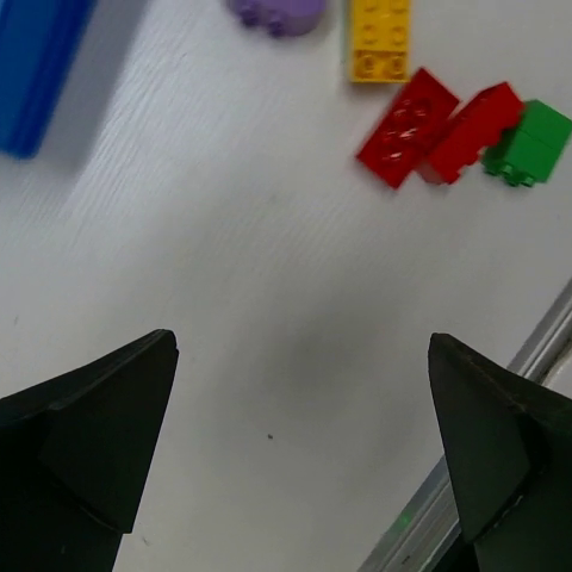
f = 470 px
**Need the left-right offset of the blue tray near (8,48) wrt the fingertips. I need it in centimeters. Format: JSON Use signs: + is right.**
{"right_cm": -12.6}

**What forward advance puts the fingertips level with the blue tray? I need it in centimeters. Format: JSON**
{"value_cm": 12.1}

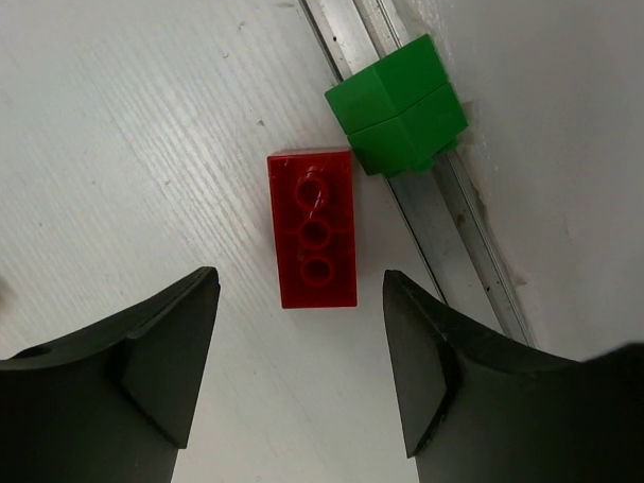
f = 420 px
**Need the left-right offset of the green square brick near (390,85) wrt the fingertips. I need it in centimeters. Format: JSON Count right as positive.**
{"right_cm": 3.2}

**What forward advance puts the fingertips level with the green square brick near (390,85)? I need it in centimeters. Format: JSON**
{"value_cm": 4.8}

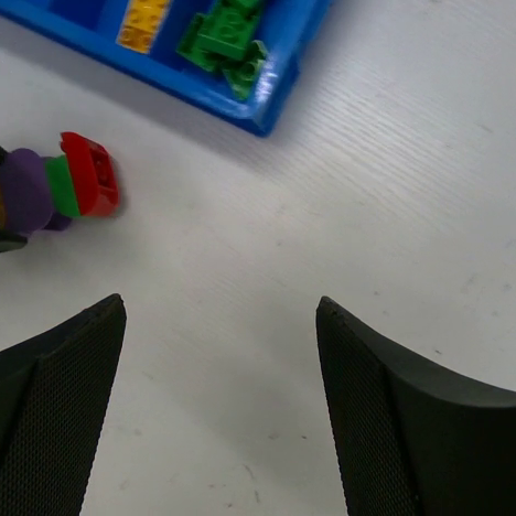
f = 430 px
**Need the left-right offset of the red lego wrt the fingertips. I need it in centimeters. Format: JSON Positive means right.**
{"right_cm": -10.3}

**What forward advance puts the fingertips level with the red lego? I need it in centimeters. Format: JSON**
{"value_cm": 17.1}

